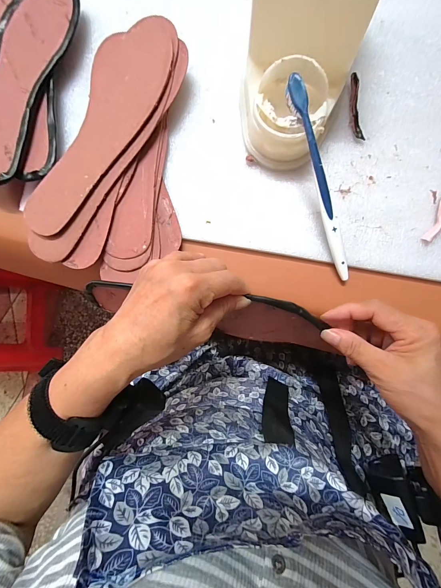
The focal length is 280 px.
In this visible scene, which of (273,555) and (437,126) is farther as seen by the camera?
(437,126)

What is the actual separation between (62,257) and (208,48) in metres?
0.284

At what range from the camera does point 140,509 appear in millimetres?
168

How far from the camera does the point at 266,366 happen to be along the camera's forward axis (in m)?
0.415

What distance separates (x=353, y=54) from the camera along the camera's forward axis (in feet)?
0.832

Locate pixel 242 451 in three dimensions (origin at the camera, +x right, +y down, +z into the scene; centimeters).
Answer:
(1.8, 13.1, 22.2)

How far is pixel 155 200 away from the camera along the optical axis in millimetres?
290

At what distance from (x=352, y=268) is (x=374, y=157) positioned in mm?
120

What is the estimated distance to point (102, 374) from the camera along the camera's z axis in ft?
0.621

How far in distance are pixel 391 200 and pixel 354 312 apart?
140mm

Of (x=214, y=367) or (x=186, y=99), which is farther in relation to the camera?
(x=214, y=367)

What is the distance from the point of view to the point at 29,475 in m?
0.197

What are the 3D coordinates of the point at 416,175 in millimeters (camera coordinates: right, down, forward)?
(203, -121, 293)

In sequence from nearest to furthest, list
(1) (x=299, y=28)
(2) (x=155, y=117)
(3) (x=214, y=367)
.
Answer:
(1) (x=299, y=28) → (2) (x=155, y=117) → (3) (x=214, y=367)

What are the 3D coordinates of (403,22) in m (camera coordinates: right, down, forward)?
(0.199, -0.295, 0.317)

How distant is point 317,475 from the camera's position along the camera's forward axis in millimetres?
220

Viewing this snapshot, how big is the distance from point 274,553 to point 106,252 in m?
0.277

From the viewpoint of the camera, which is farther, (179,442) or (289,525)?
(179,442)

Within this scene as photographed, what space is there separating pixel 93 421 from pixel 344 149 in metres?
0.351

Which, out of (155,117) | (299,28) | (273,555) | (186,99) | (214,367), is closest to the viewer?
(273,555)

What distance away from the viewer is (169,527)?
0.162 metres

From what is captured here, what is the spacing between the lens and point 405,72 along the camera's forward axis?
309 mm

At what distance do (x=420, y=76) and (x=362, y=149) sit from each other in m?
0.105
